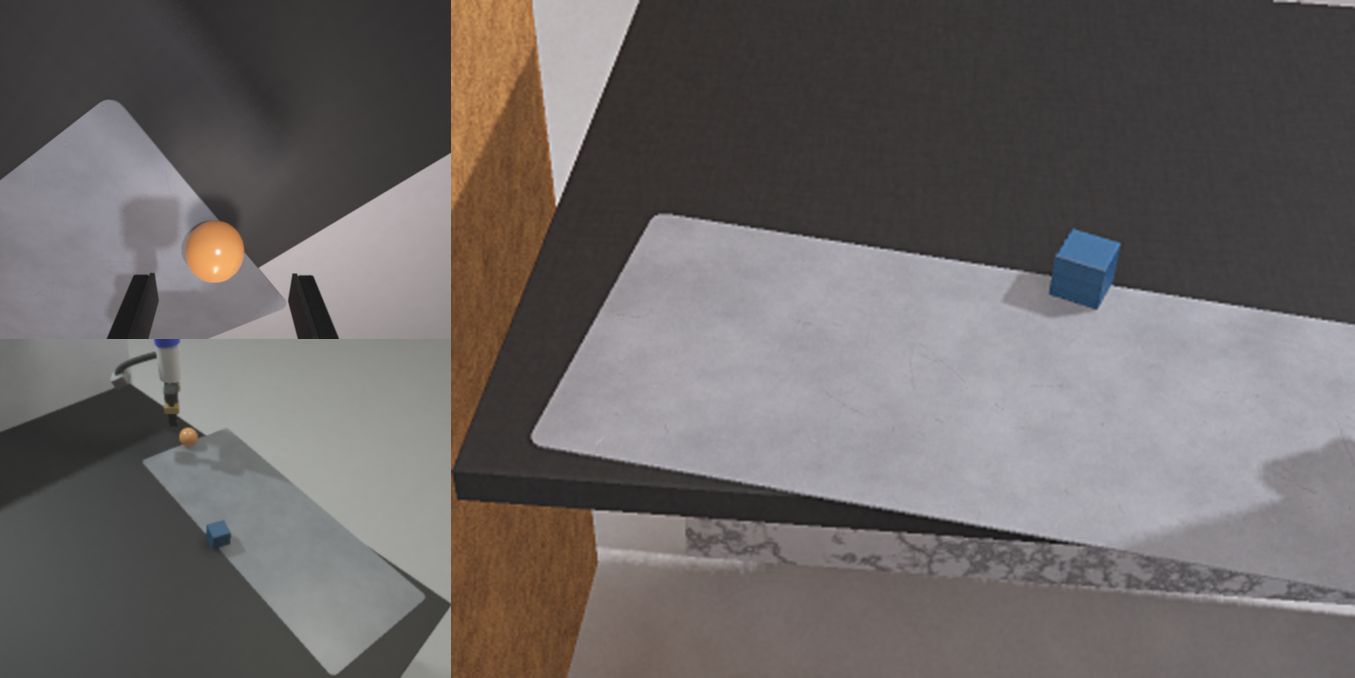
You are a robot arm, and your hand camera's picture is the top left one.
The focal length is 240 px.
### What's the camera depth reading for the spot at pixel (116, 245) in cm? Number only.
20.4

### Quick one: depth of the ball at (214, 251) in cm? Number only.
15.8

### In terms of distance to the camera, which is greater: the spot at pixel (400, 150) or the spot at pixel (154, 242)?
spot at pixel (154, 242)

### What's the z-distance of the spot at pixel (324, 175) from the camera in cm? Number only.
17.8

### Need depth of the spot at pixel (129, 112) from the camera. Give it in cm. Number only.
15.5

### Work out how far the spot at pixel (48, 171) is from the camera's viewpoint. Give it in cm. Number only.
17.2

